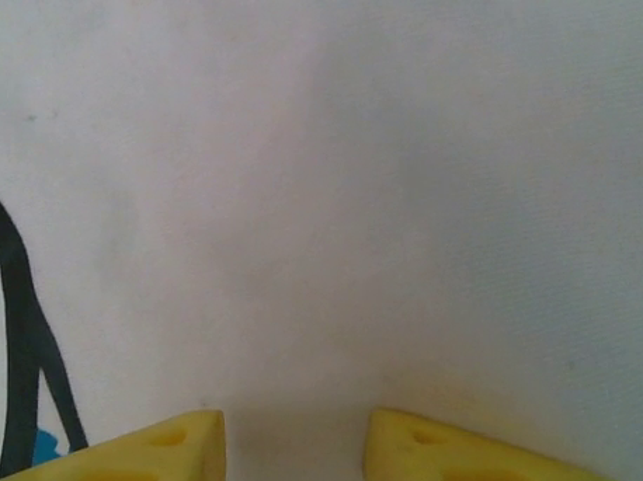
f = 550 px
From where this photo was taken, how far away is the point at (347, 279) in millimeters?

93 mm

Distance of the point at (619, 313) from the lens in millimeters?

87 mm

From the camera, how far is the point at (260, 142) in millimeters?

95 mm

Which object has the greater depth, the point at (86, 342) or the point at (462, 453)?

The point at (86, 342)

what is distance of the point at (560, 334) to the camera
[millimeters]

89 mm

